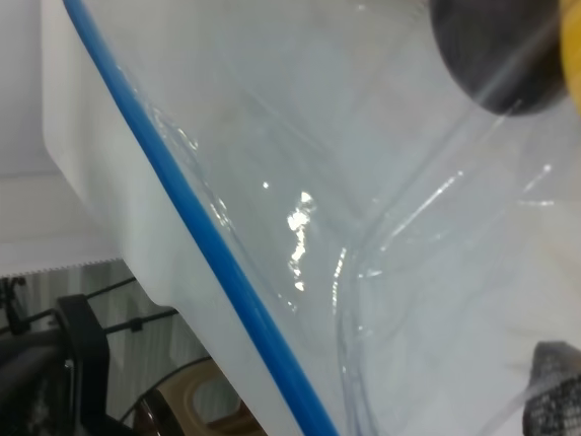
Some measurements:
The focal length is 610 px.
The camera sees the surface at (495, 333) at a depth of 26.4 centimetres.
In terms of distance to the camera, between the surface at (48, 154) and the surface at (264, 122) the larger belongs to the surface at (48, 154).
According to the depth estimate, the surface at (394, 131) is 30.2 centimetres from the camera.
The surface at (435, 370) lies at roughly 28.8 centimetres from the camera.
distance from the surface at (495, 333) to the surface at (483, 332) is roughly 0.6 centimetres
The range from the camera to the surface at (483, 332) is 26.8 centimetres.
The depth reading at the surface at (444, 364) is 28.4 centimetres.
